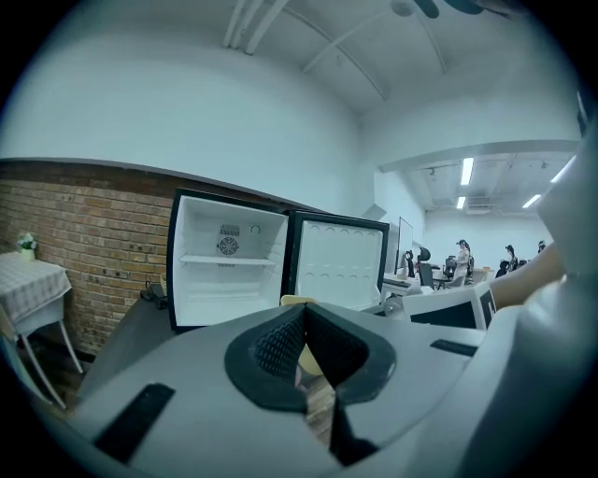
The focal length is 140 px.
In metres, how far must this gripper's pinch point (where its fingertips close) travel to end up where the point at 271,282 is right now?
0.539

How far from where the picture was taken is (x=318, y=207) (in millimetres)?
1251

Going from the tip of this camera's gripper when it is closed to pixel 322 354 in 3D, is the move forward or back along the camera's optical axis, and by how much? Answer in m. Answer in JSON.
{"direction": "back", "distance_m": 0.029}

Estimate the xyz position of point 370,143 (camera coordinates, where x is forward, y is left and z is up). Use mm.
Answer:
(1601, -963, 1282)

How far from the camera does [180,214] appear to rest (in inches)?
14.06

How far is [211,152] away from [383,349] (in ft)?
3.469

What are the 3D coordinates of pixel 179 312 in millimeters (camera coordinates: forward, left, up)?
(359, 408, -257)

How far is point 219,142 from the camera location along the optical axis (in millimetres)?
733

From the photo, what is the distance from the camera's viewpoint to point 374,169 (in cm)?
149.1

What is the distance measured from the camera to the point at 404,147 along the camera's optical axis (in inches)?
49.42

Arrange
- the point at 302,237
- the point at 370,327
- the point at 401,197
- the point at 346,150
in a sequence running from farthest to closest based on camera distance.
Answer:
the point at 401,197 → the point at 346,150 → the point at 302,237 → the point at 370,327

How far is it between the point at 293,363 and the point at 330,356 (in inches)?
1.14

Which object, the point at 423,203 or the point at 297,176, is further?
the point at 423,203

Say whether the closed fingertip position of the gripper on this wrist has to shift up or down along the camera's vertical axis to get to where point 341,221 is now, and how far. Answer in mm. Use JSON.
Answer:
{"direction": "up", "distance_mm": 114}

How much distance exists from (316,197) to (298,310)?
4.014 feet

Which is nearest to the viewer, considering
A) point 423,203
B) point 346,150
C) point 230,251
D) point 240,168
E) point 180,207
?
point 180,207

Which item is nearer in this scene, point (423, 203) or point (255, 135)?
point (255, 135)

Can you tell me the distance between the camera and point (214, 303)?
1.739ft

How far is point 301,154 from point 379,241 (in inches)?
38.76

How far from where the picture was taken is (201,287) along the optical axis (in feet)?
1.817

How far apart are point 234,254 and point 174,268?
300 mm

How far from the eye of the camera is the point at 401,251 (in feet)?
7.141

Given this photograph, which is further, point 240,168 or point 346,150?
point 346,150

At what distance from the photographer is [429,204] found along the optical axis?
4.130 m

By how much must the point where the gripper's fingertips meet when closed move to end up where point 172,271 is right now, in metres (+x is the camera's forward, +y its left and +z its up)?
(0.228, 0.396, -0.052)

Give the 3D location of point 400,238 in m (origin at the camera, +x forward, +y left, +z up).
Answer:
(2.122, -1.721, -0.028)

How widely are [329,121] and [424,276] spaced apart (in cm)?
209.8
